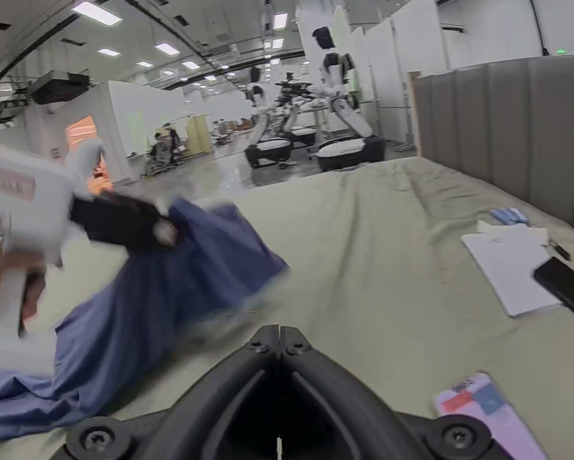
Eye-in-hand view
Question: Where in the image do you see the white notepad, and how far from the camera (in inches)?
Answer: [504, 272], 12.9 in

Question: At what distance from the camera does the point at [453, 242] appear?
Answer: Approximately 17.5 in.

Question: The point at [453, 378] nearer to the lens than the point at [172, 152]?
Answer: Yes

